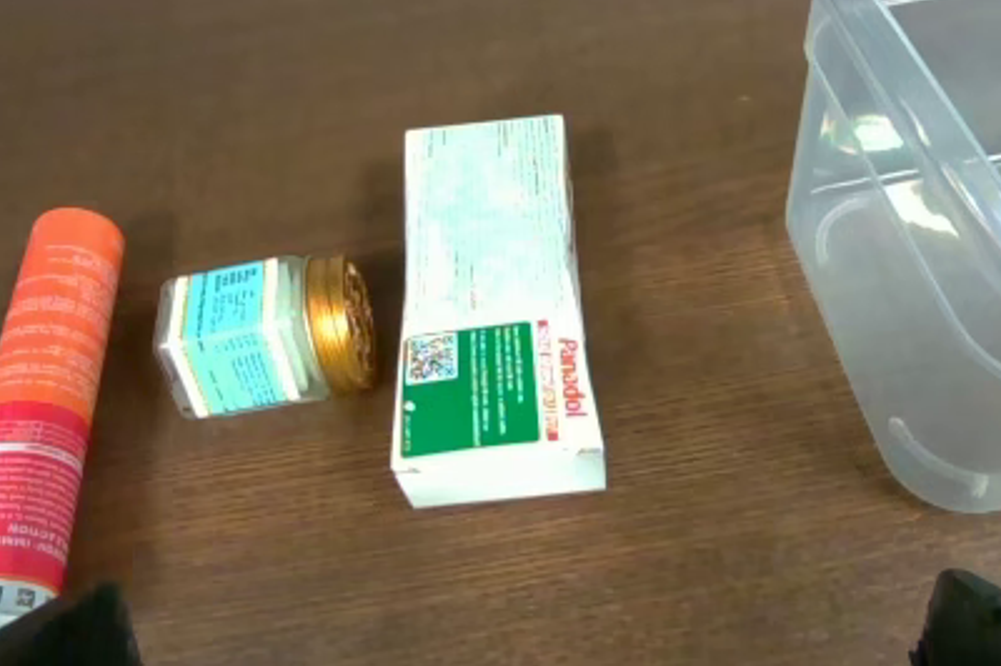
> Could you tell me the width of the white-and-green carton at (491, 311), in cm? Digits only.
4.7
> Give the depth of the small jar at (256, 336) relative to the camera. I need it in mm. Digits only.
212
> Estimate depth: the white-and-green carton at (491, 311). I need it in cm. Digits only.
21.5
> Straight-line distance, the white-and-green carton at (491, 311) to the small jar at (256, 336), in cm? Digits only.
6.2
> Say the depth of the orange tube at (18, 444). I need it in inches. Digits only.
8.2
